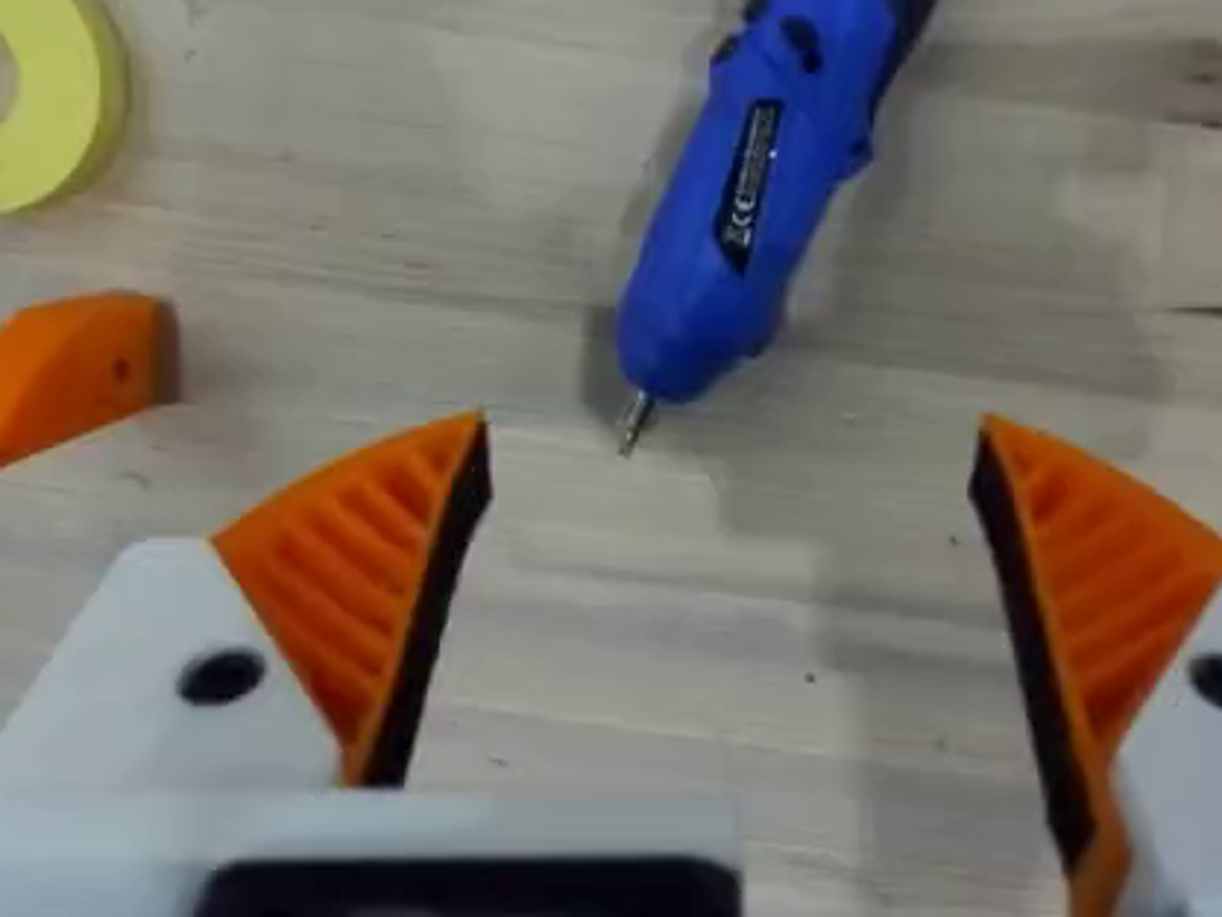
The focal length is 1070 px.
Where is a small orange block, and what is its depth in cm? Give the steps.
Position in the image: (42, 382)
Opposite edges: (13, 314), (64, 442)
Span in pixels = √((64 − 13)² + (442 − 314)²) = 138 px
True span ≈ 4.1 cm
Depth = focal length × true span ÷ span in pixels = 1070 × 4.1 ÷ 138 = 31.8 cm
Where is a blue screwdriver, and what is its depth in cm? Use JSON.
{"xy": [757, 142], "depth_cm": 31.2}
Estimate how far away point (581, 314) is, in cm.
36.4
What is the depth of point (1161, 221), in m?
0.353
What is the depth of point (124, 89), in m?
0.355
